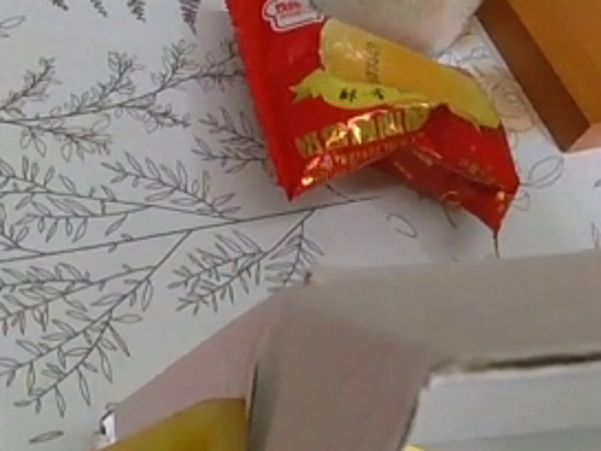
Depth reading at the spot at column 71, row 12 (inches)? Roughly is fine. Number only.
11

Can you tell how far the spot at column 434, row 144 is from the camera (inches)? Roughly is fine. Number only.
10

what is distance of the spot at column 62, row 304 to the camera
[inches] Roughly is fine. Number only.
9

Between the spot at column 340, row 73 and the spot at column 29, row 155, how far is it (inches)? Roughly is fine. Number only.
4

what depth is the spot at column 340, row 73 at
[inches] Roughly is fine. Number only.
10

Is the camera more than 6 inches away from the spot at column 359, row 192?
Yes.

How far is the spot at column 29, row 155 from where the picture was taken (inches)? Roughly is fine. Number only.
9

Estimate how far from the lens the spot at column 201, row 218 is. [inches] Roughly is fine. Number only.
10

